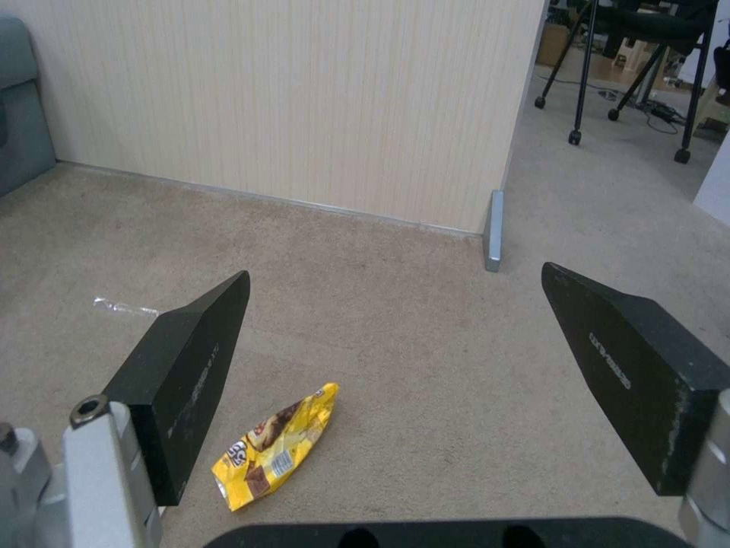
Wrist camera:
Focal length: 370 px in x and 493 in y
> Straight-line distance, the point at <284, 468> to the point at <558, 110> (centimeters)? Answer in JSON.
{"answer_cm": 232.3}
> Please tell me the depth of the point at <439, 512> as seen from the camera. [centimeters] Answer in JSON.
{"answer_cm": 52.3}
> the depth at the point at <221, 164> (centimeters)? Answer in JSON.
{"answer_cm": 105.7}
